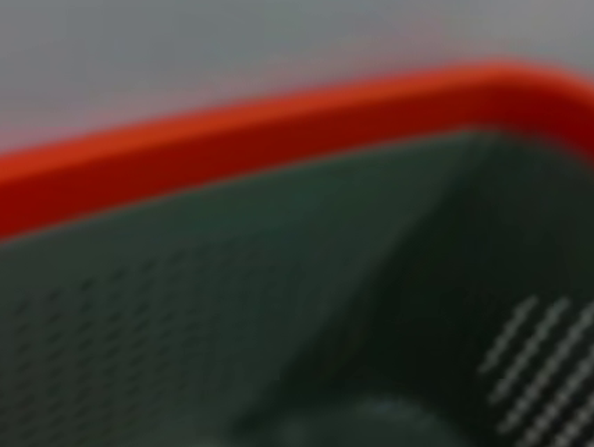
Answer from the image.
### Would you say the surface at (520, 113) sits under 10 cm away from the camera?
No.

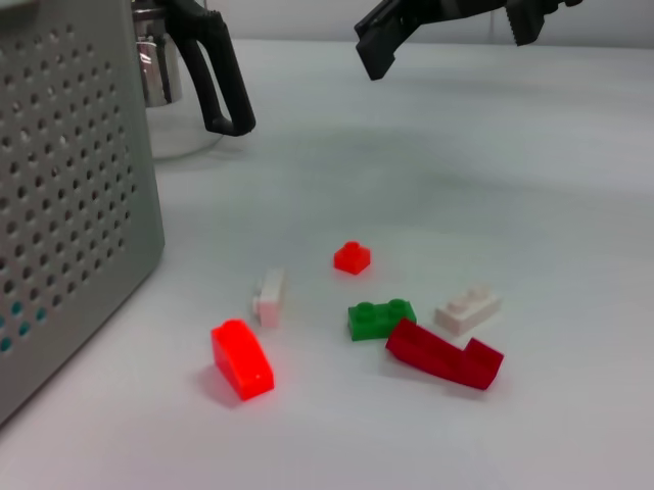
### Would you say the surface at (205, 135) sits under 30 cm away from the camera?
No.

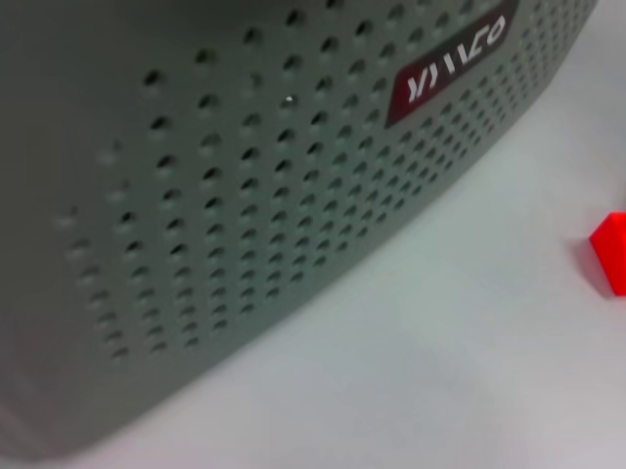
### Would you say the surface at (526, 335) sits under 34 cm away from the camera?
Yes.

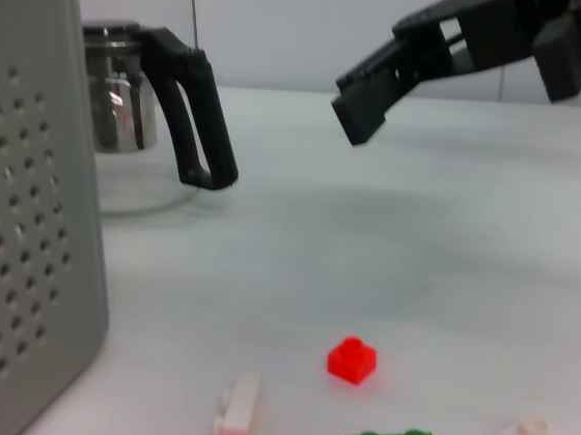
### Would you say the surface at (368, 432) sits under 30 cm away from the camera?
Yes.

